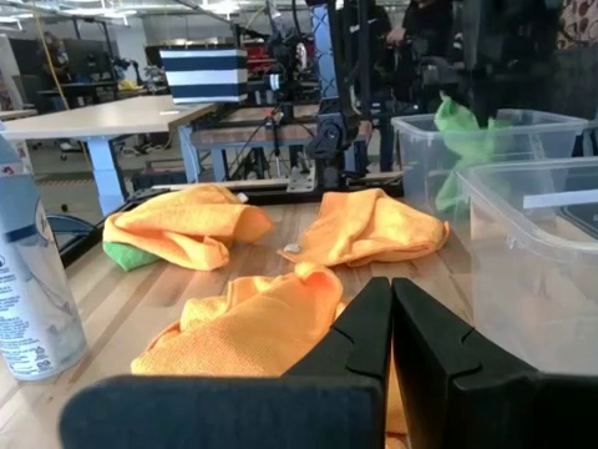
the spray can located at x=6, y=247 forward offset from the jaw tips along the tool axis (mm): 179
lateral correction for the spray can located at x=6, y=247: left
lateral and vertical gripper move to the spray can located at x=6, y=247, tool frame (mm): left by 274, then down by 61
